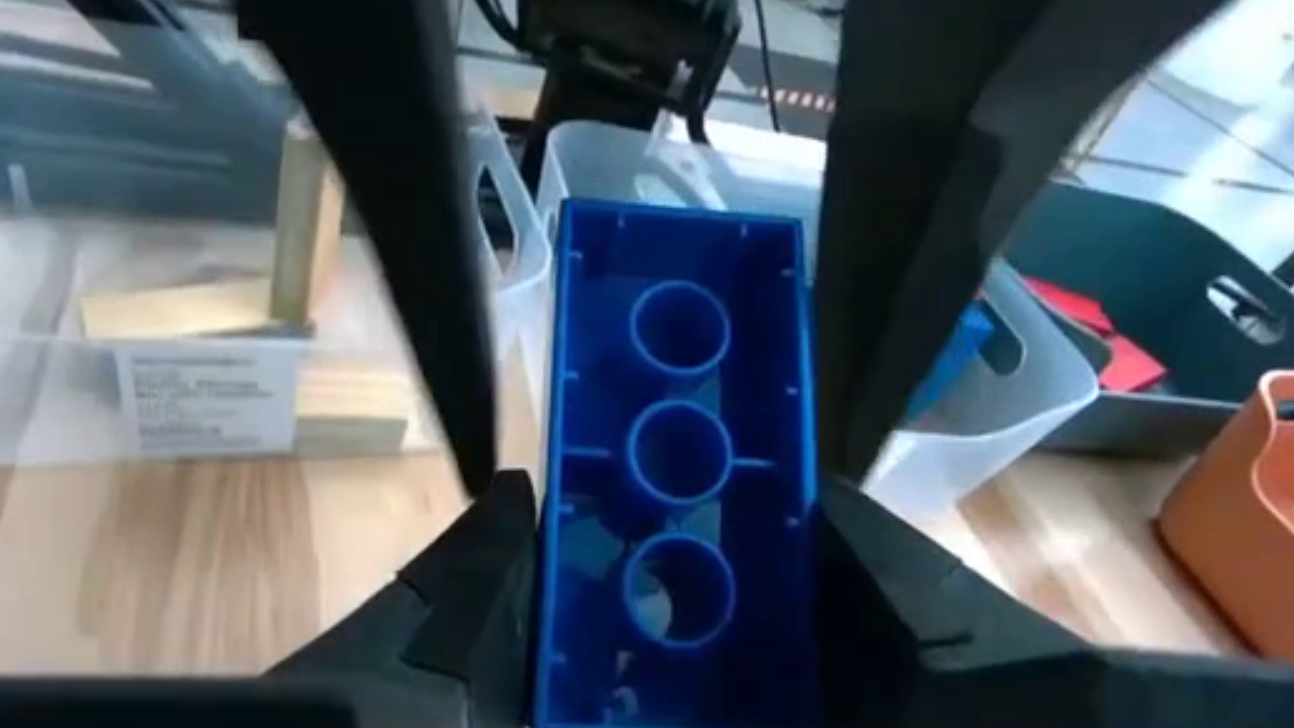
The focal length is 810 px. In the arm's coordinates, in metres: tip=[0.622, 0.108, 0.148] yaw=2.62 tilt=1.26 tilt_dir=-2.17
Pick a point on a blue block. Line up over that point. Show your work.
Blue block: pixel (677, 496)
Spot straight below the gripper: (630, 510)
Offset right in the image ≈ 0.003 m
Offset up in the image ≈ -0.005 m
Image right, in the arm's axes = (cos(yaw), sin(yaw)) = (cos(2.62), sin(2.62)) = (-0.867, 0.498)
Image up, in the arm's axes = (-sin(yaw), cos(yaw)) = (-0.498, -0.867)
Move = offset right × image right + offset up × image up = 0.003 × (-0.867, 0.498) + (-0.005) × (-0.498, -0.867) = (0.000, 0.006) m
Goal = tip + move = (0.622, 0.108) + (0.000, 0.006) = (0.622, 0.114) m
Distance to move = √(0.000² + 0.006²) = 0.006 m
Already lined up (within 0.02 m)? 0.006 < 0.02, so yes
